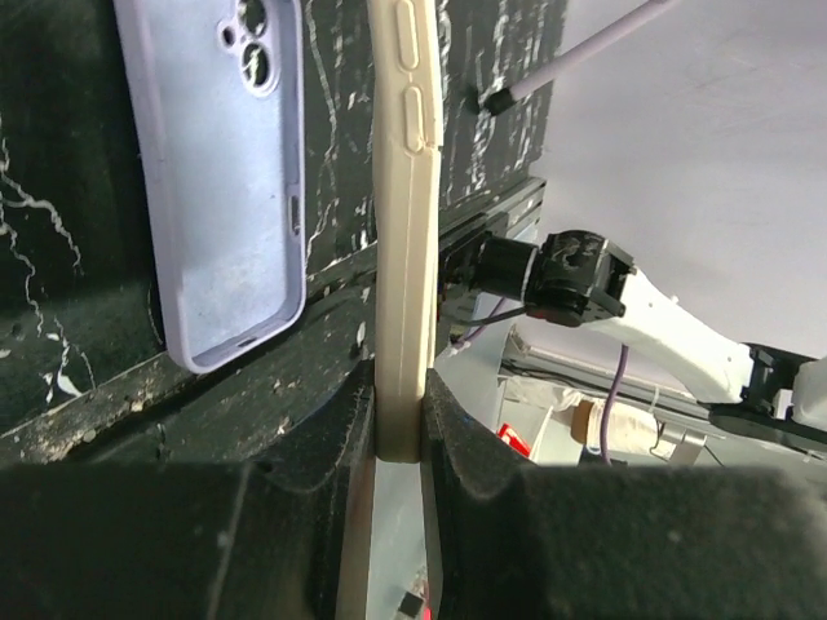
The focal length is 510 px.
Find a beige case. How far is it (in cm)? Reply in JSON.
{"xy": [403, 25], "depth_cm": 8.8}
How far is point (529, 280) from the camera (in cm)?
50.7
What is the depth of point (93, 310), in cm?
17.0
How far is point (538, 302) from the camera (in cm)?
49.2
